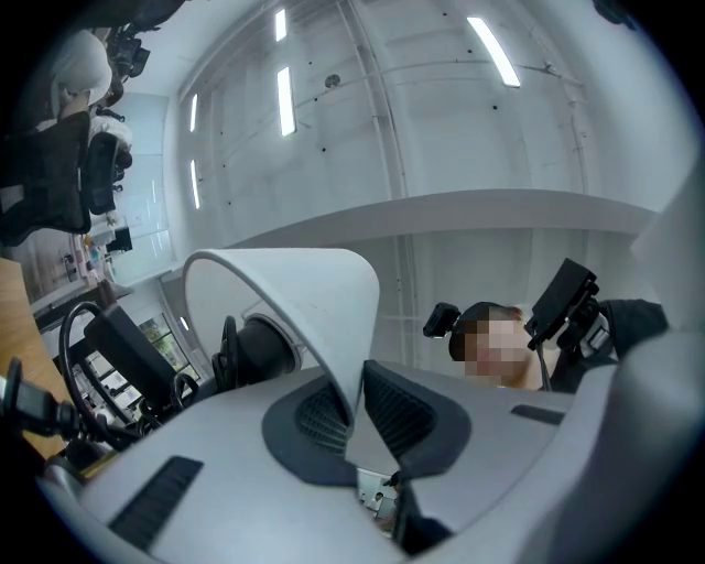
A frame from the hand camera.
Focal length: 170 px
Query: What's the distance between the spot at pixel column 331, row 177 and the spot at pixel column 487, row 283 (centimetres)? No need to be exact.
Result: 281
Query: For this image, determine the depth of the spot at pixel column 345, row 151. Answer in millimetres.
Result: 2166
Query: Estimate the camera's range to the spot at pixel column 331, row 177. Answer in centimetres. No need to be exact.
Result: 240
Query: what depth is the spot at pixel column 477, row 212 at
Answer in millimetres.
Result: 764
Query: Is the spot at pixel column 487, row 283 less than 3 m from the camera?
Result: Yes
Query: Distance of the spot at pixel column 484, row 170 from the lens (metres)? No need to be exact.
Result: 1.49
